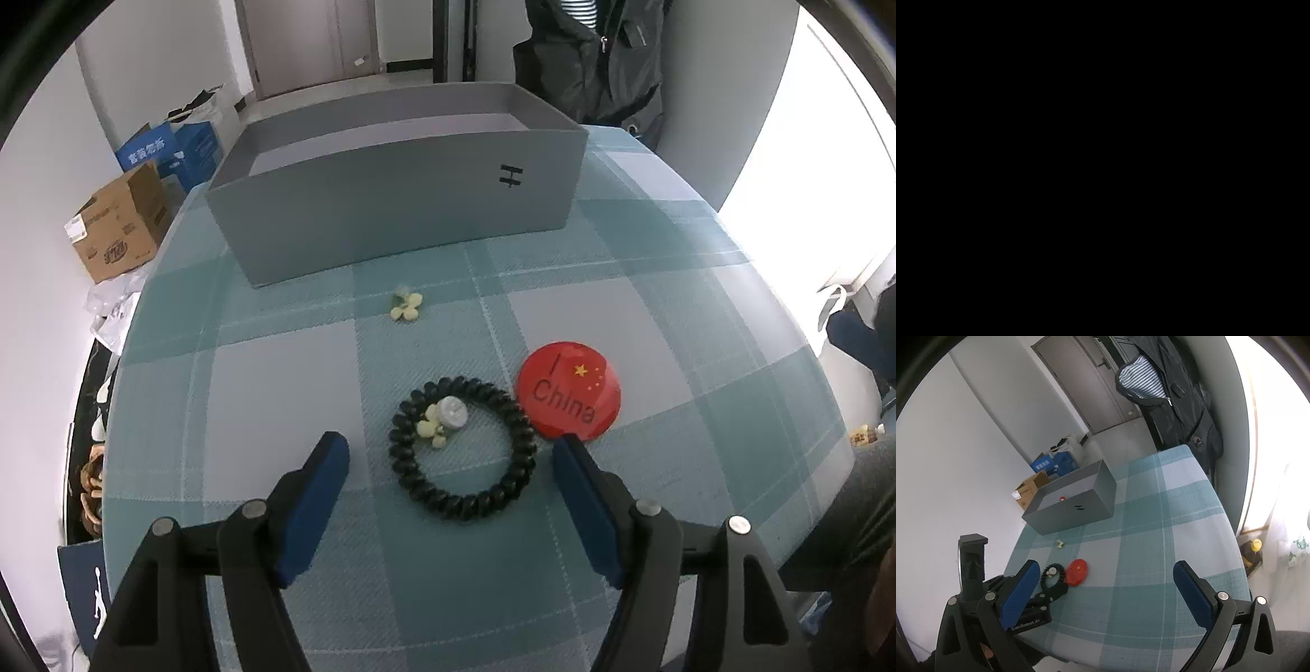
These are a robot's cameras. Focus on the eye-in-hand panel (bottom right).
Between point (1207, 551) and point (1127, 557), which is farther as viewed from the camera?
point (1127, 557)

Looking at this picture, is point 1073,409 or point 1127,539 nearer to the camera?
point 1127,539

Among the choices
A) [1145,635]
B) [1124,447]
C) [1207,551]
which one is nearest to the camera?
[1145,635]

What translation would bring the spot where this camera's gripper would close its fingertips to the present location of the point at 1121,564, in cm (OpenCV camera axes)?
(1.6, 2.5, 6.6)

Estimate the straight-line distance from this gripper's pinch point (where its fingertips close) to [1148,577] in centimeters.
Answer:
6.6

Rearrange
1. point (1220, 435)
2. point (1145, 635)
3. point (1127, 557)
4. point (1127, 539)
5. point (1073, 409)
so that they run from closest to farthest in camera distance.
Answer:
point (1145, 635) < point (1127, 557) < point (1127, 539) < point (1220, 435) < point (1073, 409)

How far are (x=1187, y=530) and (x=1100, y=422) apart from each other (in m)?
2.523

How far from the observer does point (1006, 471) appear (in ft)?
3.385

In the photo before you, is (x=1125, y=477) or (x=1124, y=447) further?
(x=1124, y=447)

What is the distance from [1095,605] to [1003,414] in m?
1.644

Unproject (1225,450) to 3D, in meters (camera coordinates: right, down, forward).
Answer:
(0.316, -0.174, 0.315)

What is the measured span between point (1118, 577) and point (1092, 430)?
2611 mm

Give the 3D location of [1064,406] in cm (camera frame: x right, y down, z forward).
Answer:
(-64.2, -161.5, 192.0)

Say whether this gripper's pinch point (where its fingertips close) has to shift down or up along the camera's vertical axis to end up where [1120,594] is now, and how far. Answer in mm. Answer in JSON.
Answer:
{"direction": "down", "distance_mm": 54}

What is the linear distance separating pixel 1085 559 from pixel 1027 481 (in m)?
1.138

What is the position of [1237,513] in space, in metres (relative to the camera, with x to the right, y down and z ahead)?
(0.366, -0.004, 0.341)

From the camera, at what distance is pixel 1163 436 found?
1.293ft

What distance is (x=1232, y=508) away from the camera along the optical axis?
0.372m

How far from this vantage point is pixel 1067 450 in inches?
55.14

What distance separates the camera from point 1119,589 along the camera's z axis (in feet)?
0.561

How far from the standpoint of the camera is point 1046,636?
16.0cm

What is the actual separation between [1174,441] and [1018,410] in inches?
63.02

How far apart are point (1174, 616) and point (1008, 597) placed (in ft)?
0.461

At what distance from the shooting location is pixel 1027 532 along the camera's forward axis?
1.220 ft

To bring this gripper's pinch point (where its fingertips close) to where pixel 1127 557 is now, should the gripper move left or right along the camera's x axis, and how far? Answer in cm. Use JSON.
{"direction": "right", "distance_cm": 2.4}

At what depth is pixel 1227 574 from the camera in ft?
0.386

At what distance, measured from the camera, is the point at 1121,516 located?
0.833 ft
